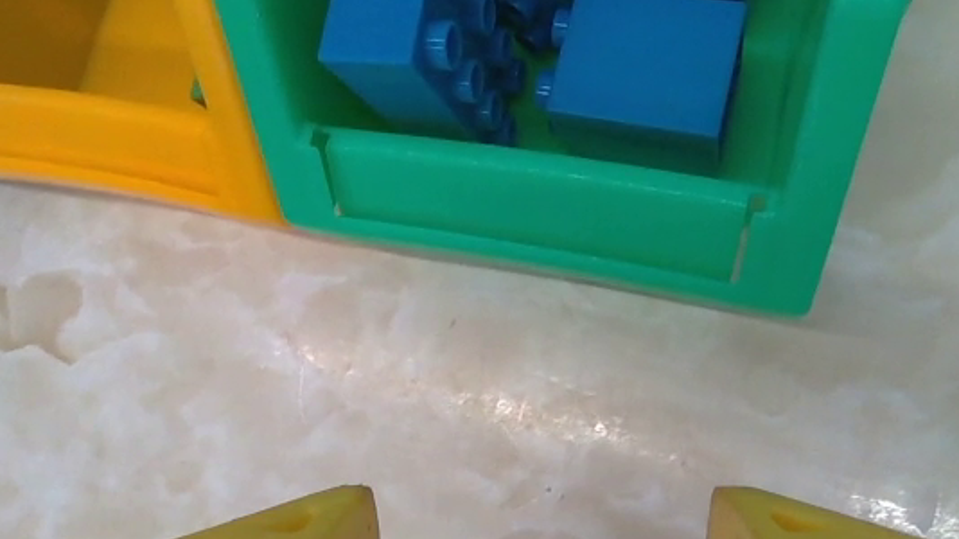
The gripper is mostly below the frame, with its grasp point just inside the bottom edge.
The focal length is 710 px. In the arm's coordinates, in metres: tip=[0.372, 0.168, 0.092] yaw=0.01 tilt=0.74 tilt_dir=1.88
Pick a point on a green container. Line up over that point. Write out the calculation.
Green container: at (740, 238)
Where the gripper would land: (629, 483)
Gap right in the picture ≈ 0.028 m
Gap up in the picture ≈ 0.047 m
Picture right, in the arm's axes = (cos(yaw), sin(yaw)) = (cos(0.01), sin(0.01)) = (1.000, 0.010)
Picture up, in the arm's axes = (-sin(yaw), cos(yaw)) = (-0.010, 1.000)
Move = gap right × picture right + gap up × picture up = 0.028 × (1.000, 0.010) + 0.047 × (-0.010, 1.000) = (0.028, 0.047) m
Goal = tip + move = (0.372, 0.168) + (0.028, 0.047) = (0.400, 0.215) m
Length of the move = √(0.028² + 0.047²) = 0.055 m
Lined up already (within 0.02 m)? 0.055 ≥ 0.02, so no
